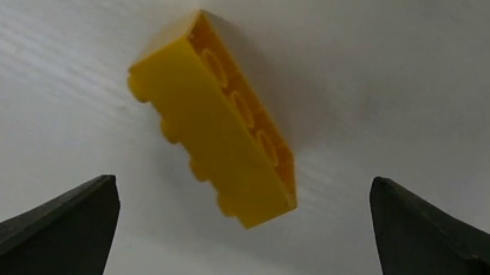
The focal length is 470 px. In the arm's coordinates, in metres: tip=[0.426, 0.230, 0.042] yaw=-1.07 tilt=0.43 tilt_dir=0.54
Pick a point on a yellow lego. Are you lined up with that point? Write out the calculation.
Yellow lego: at (185, 72)
Going straight down, the gripper lands at: (242, 187)
Gap right in the image: about -0.014 m
Gap up in the image: about 0.041 m
Image right, in the arm's axes = (cos(yaw), sin(yaw)) = (cos(-1.07), sin(-1.07)) = (0.480, -0.877)
Image up, in the arm's axes = (-sin(yaw), cos(yaw)) = (0.877, 0.480)
Move = gap right * image right + gap up * image up = -0.014 * (0.480, -0.877) + 0.041 * (0.877, 0.480) = (0.029, 0.032) m
New position = tip + move = (0.426, 0.230) + (0.029, 0.032) = (0.455, 0.262) m
Length of the move = sqrt(0.029^2 + 0.032^2) = 0.043 m
Lined up (within 0.02 m)? 0.043 >= 0.02, so no
